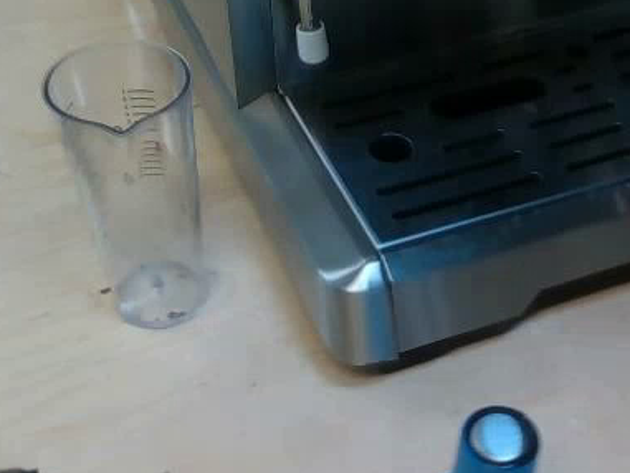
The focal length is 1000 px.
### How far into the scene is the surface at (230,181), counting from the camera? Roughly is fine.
Approximately 50 cm.

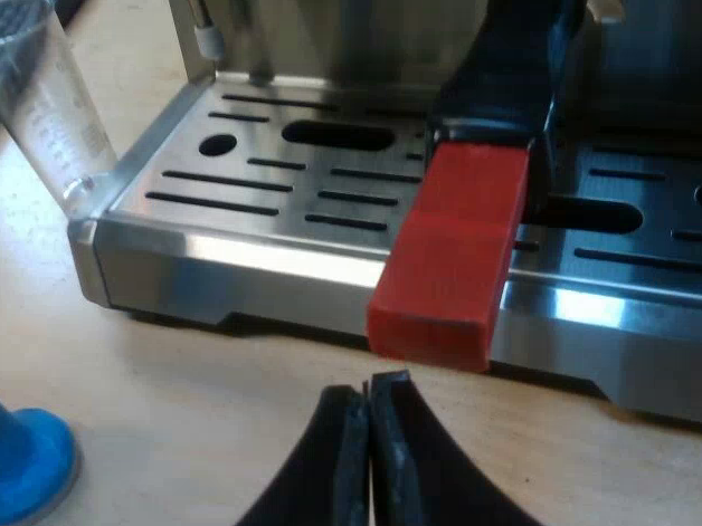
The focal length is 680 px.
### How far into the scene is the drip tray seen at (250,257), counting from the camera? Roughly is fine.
Approximately 28 cm.

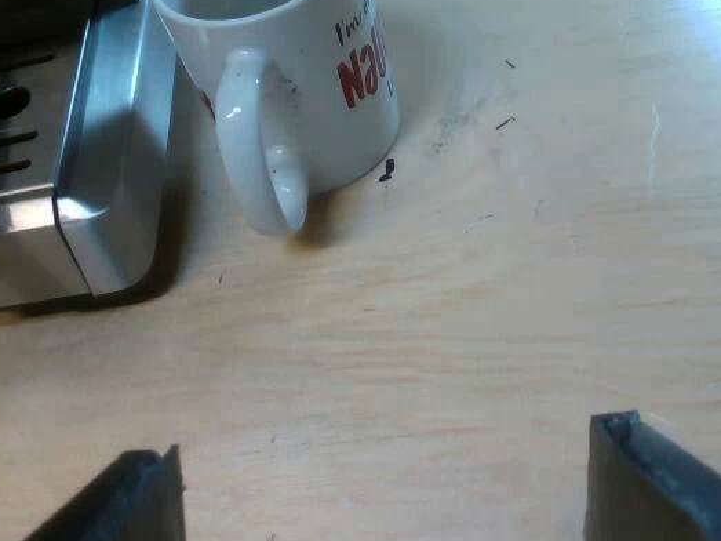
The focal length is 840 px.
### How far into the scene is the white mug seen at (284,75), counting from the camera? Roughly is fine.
Approximately 32 cm.

